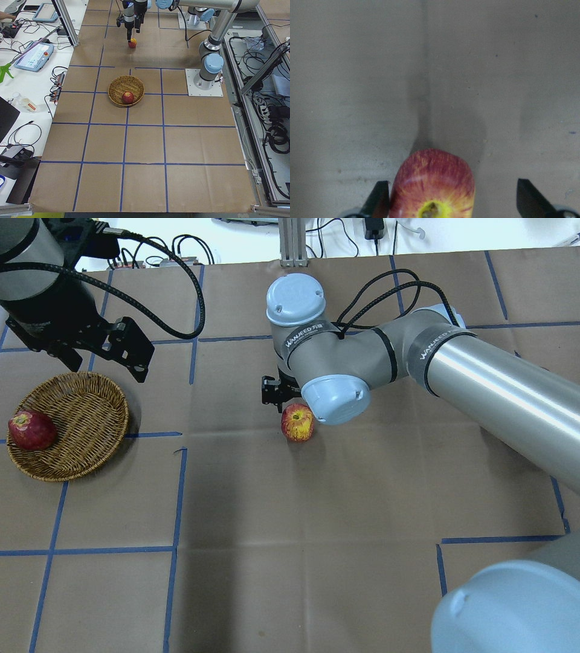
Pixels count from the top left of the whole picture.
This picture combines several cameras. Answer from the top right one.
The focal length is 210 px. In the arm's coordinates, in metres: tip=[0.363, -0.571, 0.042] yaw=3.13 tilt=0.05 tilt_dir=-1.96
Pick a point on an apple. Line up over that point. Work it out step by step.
Apple: at (432, 182)
Spot straight below the gripper: (451, 185)
Offset right in the image ≈ -0.014 m
Offset up in the image ≈ 0.013 m
Image right, in the arm's axes = (cos(yaw), sin(yaw)) = (cos(3.13), sin(3.13)) = (-1.000, 0.012)
Image up, in the arm's axes = (-sin(yaw), cos(yaw)) = (-0.012, -1.000)
Move = offset right × image right + offset up × image up = -0.014 × (-1.000, 0.012) + 0.013 × (-0.012, -1.000) = (0.014, -0.013) m
New position = tip + move = (0.363, -0.571) + (0.014, -0.013) = (0.377, -0.584) m
Length of the move = √(0.014² + (-0.013)²) = 0.019 m
Lined up before the move (within 0.02 m)? 0.019 < 0.02, so yes
